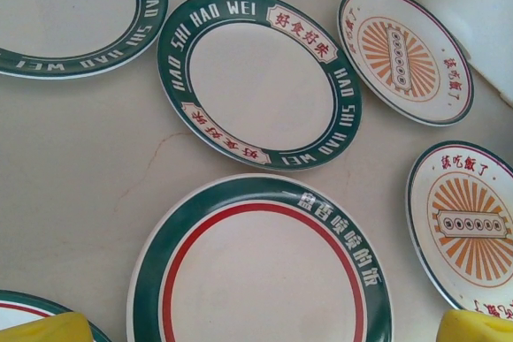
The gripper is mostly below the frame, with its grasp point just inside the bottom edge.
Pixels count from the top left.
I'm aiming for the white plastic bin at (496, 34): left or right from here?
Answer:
right
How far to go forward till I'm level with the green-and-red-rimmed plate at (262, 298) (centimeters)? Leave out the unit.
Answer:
11.6
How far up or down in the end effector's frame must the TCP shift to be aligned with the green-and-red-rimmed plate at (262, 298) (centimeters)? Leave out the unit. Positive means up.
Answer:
-9.2
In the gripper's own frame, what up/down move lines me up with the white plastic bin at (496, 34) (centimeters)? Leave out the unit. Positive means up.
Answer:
7.3
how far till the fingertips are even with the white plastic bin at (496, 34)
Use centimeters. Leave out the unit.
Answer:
35.8
